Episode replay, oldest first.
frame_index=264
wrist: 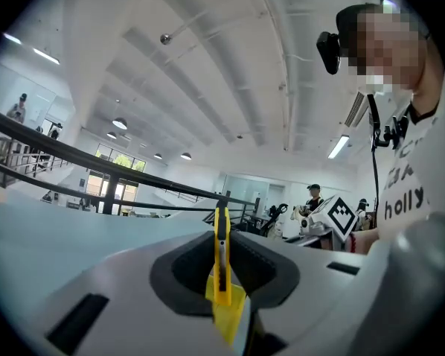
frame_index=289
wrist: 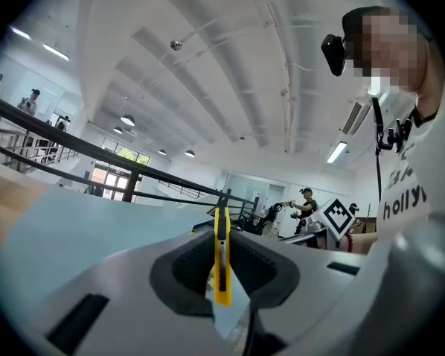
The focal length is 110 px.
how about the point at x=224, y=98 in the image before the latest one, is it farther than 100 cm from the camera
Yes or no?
yes
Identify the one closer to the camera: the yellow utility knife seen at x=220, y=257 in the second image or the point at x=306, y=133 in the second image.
the yellow utility knife seen at x=220, y=257 in the second image
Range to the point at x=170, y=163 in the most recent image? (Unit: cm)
644 cm
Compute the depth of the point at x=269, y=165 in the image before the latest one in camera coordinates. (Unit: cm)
436 cm
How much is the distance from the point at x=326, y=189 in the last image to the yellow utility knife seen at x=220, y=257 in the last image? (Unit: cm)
511 cm
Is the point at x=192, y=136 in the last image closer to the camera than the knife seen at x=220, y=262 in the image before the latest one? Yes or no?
no
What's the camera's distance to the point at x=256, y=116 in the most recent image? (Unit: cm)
333 cm
